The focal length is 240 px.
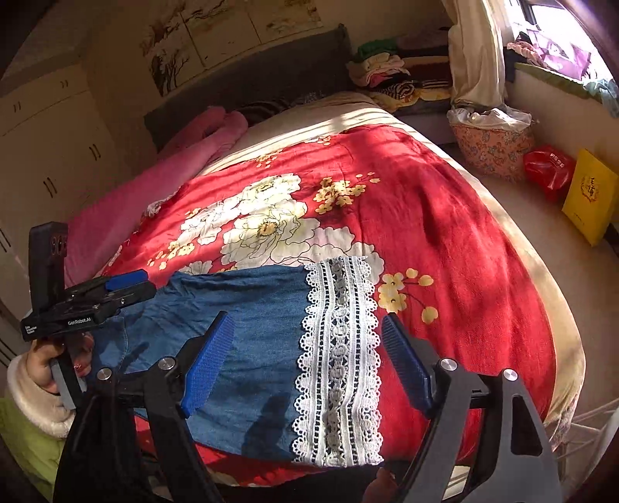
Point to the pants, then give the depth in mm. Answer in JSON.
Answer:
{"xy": [252, 310], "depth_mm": 252}

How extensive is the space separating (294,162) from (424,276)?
45.0 centimetres

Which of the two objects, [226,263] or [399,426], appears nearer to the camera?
[399,426]

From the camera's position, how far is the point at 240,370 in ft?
0.655

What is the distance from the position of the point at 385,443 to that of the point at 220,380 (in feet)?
0.530

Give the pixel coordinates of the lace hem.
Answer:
[341, 348]

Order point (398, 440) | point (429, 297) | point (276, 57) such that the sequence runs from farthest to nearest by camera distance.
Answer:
point (276, 57) → point (429, 297) → point (398, 440)

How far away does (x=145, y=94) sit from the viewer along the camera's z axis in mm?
1692

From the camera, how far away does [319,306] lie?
0.226 meters

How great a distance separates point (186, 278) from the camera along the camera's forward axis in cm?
31.9

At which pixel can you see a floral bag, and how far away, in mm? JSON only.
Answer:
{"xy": [491, 143], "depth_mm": 871}

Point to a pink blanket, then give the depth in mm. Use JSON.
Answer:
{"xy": [186, 155], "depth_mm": 896}

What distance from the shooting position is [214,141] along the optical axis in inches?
40.29

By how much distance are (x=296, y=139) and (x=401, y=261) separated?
684 mm

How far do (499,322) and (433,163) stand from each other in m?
0.313

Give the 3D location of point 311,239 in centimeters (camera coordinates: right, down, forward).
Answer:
(0.6, -2.0, 31.8)

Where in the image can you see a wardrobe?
[50,136]

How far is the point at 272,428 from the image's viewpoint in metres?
0.157

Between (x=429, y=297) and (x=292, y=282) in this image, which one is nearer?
(x=429, y=297)

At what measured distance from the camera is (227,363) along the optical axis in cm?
20.7

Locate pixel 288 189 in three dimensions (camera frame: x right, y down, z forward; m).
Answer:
(-0.038, -0.130, 0.461)

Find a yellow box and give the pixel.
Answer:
(590, 194)

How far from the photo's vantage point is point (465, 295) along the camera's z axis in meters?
0.188
